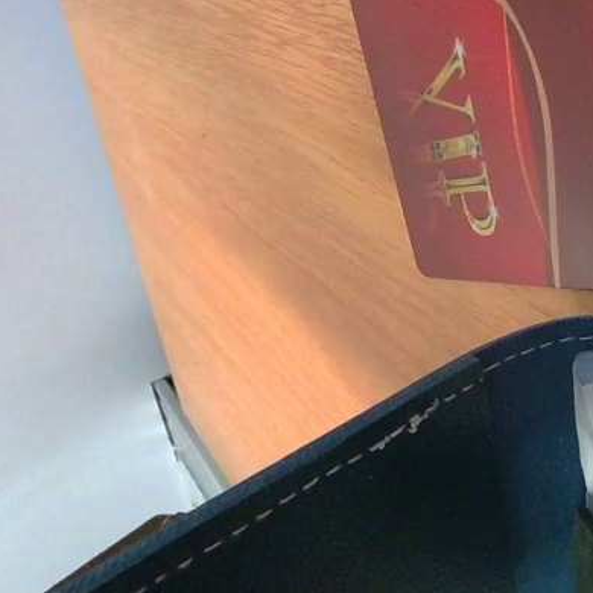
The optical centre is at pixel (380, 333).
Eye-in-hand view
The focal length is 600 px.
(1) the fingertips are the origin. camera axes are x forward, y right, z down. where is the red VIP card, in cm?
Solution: (-1.4, 1.7, -6.9)
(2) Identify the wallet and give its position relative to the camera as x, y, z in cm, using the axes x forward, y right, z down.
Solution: (7.7, 0.2, 3.0)
